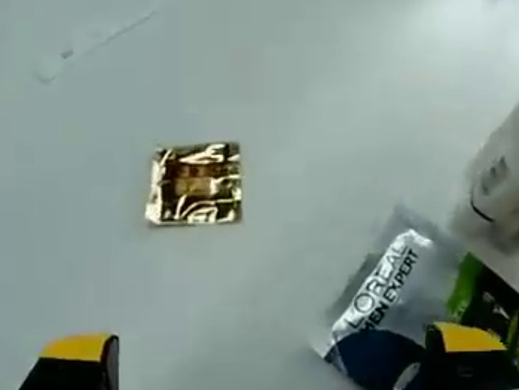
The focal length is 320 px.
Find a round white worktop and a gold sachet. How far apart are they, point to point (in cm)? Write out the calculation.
Round white worktop: at (274, 24), depth ≈ 31.6 cm
Gold sachet: at (197, 183), depth ≈ 21.4 cm
Gap across the image ≈ 18.6 cm
Depth gap = 31.6 − 21.4 = 10.2 cm
Total distance = √(gap across the image² + depth gap²) = √(18.6² + 10.2²) = 21.2 cm
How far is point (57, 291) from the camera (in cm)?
17.1
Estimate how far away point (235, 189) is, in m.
0.21
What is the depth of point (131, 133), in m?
0.24
